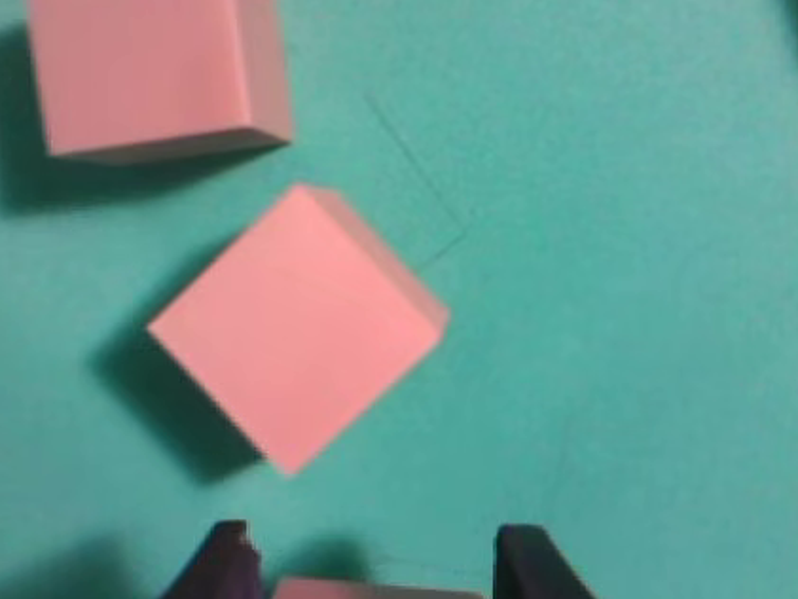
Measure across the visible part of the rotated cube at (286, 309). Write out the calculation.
Real span: about 2.9 cm
Endpoints: (229, 247), (372, 402)
Apparent span = sqrt((372 - 229)^2 + (402 - 247)^2) = 211 px
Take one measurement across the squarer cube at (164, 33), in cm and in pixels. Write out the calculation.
Real span: about 3.9 cm
Endpoints: (30, 52), (278, 18)
Apparent span = sqrt((278 - 30)^2 + (52 - 18)^2) = 250 px
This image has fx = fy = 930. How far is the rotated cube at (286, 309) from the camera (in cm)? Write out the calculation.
Distance = focal length * real span / apparent span = 930 * 2.9 / 211 = 12.8 cm
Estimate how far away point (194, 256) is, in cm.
16.0
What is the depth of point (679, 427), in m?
0.154
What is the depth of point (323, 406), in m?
0.129
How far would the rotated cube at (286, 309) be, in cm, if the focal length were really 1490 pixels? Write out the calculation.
Distance = focal length * real span / apparent span = 1490 * 2.9 / 211 = 20.5 cm
